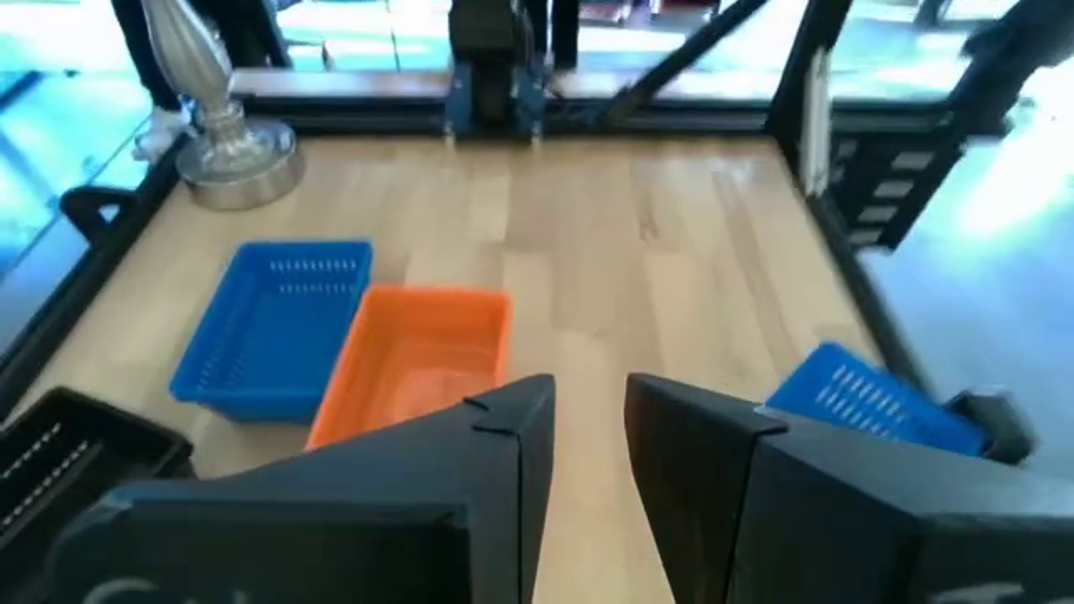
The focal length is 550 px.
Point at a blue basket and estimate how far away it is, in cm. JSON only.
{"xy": [259, 359], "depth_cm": 44.9}
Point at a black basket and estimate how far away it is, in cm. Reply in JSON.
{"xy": [79, 447], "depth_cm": 38.4}
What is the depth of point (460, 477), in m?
0.051
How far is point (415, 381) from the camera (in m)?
0.446
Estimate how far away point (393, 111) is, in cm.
72.1
